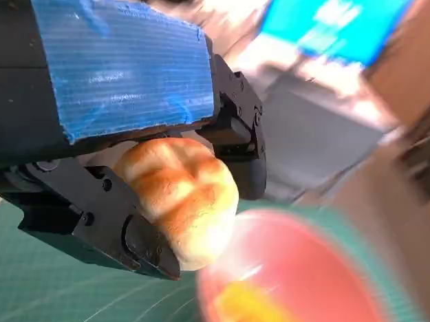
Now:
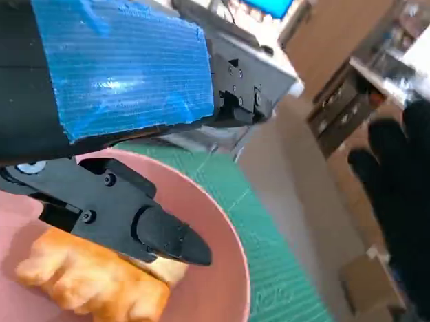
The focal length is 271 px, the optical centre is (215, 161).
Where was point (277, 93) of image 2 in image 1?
[364, 143]
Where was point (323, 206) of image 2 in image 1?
[423, 259]
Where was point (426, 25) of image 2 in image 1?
out of view
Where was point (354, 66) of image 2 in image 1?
out of view
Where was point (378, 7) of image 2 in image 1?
out of view
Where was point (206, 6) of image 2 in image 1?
[288, 67]
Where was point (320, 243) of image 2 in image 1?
[425, 303]
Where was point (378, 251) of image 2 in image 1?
out of view
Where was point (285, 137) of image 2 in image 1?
[367, 179]
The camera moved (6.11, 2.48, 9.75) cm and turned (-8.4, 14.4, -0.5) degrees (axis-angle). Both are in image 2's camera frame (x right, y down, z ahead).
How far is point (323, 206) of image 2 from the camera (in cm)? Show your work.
Match in image 1: (423, 259)
Lens distortion: small
Corrected for the turn = (423, 259) rotated by (8.4, -14.4, 0.5) degrees = (325, 207)
Shift in x = 325 - 323 = 2 px, too small to triangulate
Depth by eye ≈ 215.2 cm
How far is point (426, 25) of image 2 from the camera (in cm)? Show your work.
Match in image 1: out of view, so can't triangulate
Depth by eye ≈ 255.1 cm
